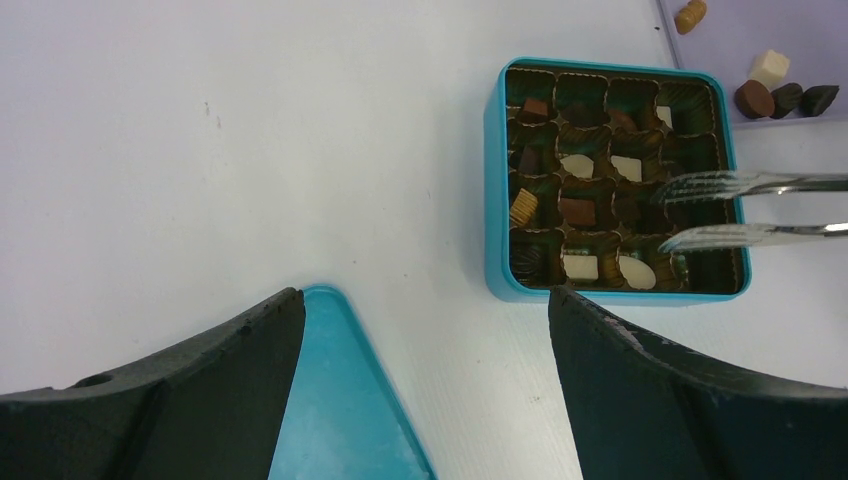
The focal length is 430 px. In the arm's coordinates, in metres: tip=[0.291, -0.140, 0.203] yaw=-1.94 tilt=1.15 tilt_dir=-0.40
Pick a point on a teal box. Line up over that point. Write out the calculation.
Teal box: at (702, 277)
Going straight down, the gripper lands at: (412, 330)
Error right in the image ≈ 0.218 m
Error up in the image ≈ 0.036 m
Image right, in the arm's axes = (cos(yaw), sin(yaw)) = (cos(-1.94), sin(-1.94)) = (-0.361, -0.933)
Image up, in the arm's axes = (-sin(yaw), cos(yaw)) = (0.933, -0.361)
Move = error right × image right + error up × image up = 0.218 × (-0.361, -0.933) + 0.036 × (0.933, -0.361) = (-0.045, -0.216) m
Target = tip + move = (0.291, -0.140) + (-0.045, -0.216) = (0.246, -0.356) m
Distance to move = √((-0.045)² + (-0.216)²) = 0.221 m
Lined up before the move (within 0.02 m)? 0.221 ≥ 0.02, so no
